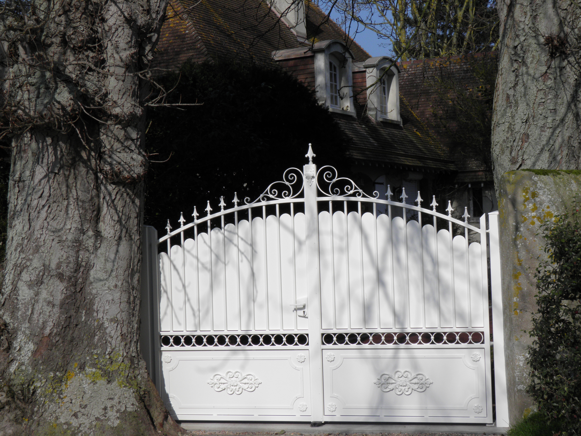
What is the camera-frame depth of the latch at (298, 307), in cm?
893.4
